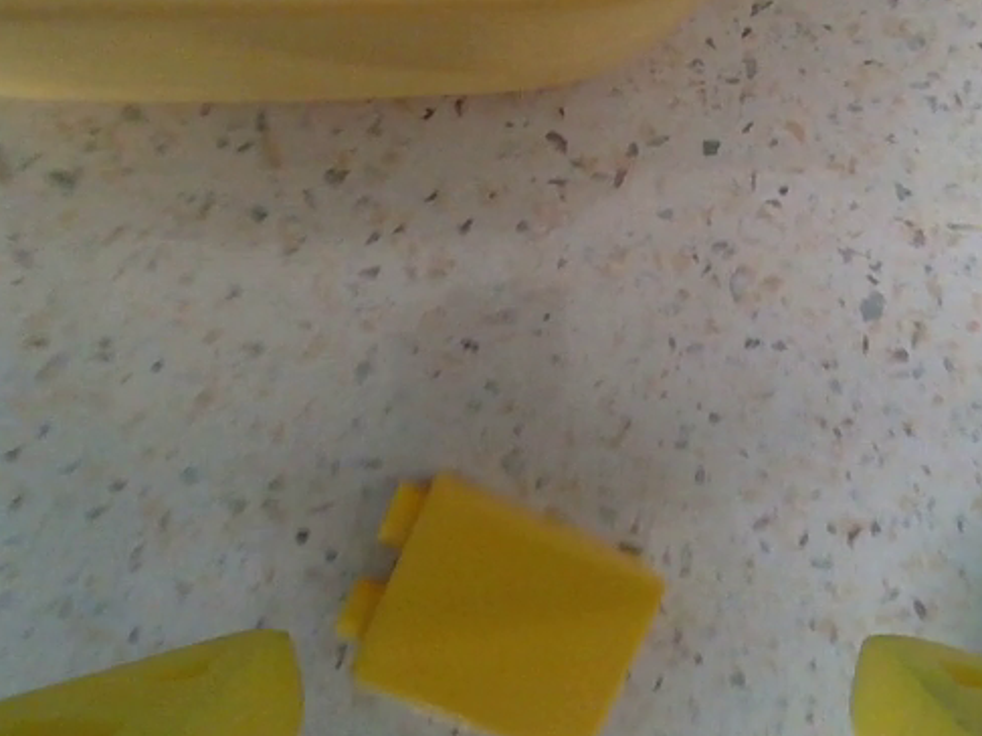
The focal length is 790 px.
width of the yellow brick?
About 3.9 centimetres, judging by the image.
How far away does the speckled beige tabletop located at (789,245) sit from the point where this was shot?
About 13.3 centimetres.
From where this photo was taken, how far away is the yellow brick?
11.8 centimetres from the camera.
